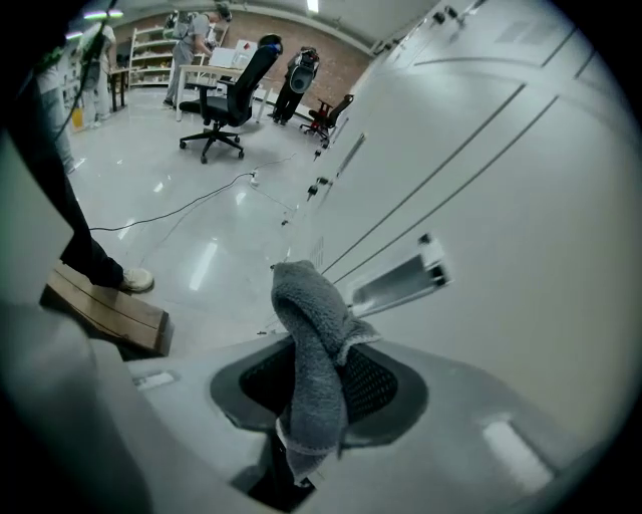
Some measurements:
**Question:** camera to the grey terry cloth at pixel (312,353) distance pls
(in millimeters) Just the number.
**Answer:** 81

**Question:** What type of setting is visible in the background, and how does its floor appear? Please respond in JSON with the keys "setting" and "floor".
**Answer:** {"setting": "indoor workspace", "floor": "light-coloured and glossy"}

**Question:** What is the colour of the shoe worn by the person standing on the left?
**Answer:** White or off-white

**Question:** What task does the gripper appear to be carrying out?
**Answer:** The gripper appears to be holding or handling a piece of fabric.

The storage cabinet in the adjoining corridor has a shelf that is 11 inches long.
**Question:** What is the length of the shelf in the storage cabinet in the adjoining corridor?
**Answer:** The shelf is 11 inches long.

